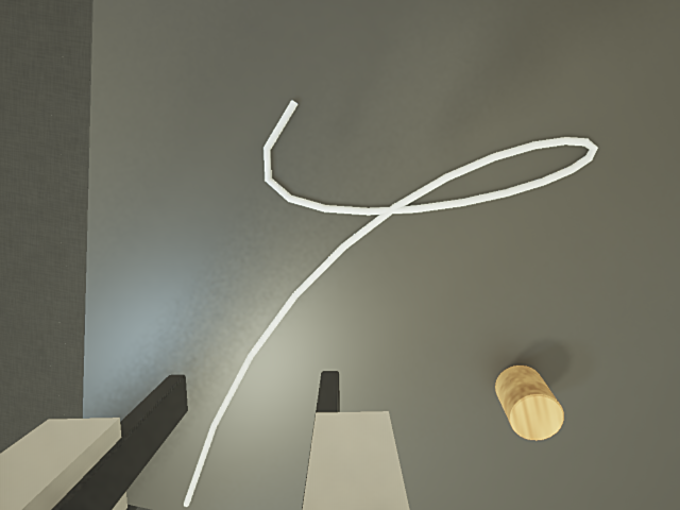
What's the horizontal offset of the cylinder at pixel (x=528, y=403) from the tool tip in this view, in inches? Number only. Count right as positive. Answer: +4.6
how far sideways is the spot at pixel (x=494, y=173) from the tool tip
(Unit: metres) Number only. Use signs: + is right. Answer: +0.103
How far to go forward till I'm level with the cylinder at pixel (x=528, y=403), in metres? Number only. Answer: 0.087
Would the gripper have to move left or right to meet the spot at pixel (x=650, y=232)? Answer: right
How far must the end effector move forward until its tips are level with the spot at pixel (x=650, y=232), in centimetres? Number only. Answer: 10.2
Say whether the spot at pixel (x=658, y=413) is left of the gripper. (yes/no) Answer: no
